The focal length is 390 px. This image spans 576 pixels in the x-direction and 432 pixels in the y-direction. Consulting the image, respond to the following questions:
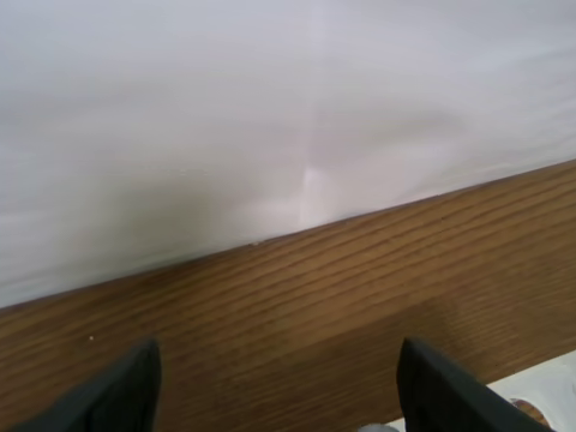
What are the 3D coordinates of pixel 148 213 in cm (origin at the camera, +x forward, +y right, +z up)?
(22.5, -8.2, 0.2)

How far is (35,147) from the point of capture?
0.565ft

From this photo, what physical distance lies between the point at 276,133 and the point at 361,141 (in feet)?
0.192

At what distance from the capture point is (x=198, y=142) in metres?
0.200

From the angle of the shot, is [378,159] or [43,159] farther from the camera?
[378,159]

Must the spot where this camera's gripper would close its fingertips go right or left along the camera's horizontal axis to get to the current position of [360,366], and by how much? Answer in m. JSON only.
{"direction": "right", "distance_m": 0.044}

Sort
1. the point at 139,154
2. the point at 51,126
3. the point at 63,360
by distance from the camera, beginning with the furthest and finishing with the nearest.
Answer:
the point at 63,360 → the point at 139,154 → the point at 51,126

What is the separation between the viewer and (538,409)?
0.127m

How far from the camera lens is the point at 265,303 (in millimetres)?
248

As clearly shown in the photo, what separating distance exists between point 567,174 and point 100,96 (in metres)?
0.358

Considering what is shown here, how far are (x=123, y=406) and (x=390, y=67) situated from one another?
197 millimetres

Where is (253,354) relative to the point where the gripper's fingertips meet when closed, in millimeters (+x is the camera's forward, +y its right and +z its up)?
(130, -17, -45)

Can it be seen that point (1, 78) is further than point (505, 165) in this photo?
No

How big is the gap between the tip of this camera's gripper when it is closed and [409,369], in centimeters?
3.2

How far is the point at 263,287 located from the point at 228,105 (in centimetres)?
12.1

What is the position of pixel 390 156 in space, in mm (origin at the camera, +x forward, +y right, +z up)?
(262, 68, 40)

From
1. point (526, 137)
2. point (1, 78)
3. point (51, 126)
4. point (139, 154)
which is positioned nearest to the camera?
point (1, 78)

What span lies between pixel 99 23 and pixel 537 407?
20.4 cm

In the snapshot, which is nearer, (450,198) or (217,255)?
(217,255)

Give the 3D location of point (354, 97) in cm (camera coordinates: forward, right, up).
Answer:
(21.5, 3.6, 6.5)

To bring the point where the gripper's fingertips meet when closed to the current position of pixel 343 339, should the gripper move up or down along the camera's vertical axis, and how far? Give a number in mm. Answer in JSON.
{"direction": "down", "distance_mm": 38}

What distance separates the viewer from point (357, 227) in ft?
0.951

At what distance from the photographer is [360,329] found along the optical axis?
238mm

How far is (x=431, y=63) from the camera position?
216 millimetres

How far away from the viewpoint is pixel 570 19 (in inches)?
8.94

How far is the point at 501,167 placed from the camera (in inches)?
12.42

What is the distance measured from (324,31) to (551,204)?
242mm
